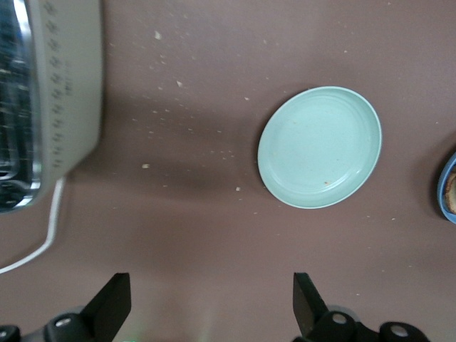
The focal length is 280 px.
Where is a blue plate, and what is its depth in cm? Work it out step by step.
Location: (318, 149)
Opposite edges: (273, 194), (366, 100)
Size in the image = √((366 − 273)² + (194 − 100)²) = 132 px
Actual size ≈ 19.7 cm
Distance = focal length × actual size / size in the image = 280 × 19.7 / 132 = 41.8 cm
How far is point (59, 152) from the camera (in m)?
0.26
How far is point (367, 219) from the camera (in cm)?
51.7
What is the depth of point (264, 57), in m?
0.38
